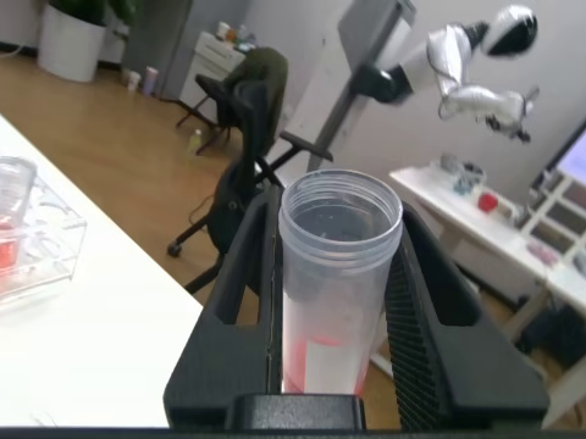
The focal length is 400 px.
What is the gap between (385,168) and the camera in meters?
3.125

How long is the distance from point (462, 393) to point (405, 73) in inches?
71.10

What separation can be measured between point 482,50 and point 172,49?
2282mm

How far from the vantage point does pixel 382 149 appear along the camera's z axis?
3.100 m

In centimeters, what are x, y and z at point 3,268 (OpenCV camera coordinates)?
(-24.5, 4.2, 33.5)

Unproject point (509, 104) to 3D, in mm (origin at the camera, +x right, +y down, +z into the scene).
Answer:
(695, -369, 1252)

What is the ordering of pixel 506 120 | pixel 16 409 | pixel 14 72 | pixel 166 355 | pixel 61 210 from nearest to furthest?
pixel 16 409 → pixel 166 355 → pixel 61 210 → pixel 506 120 → pixel 14 72

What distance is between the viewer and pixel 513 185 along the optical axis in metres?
2.661

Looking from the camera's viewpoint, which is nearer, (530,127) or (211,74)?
(530,127)

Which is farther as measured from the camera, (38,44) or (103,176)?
(38,44)

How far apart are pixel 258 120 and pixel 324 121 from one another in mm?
927

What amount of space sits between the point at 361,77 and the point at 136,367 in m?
1.695

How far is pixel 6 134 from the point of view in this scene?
543mm

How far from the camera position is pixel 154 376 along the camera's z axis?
13.35 inches

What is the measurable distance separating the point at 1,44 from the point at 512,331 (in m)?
3.664

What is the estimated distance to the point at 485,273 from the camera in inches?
115.16

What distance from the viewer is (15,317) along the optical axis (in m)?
0.328

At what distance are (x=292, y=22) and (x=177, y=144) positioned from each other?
1515 millimetres

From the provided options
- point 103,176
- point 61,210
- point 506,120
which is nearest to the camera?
point 61,210

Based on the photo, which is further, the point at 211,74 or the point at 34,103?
the point at 211,74

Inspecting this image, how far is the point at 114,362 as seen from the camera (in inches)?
13.17

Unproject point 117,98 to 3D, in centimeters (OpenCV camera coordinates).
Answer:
(-124.3, -86.2, 283.1)

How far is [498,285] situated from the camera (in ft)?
9.486
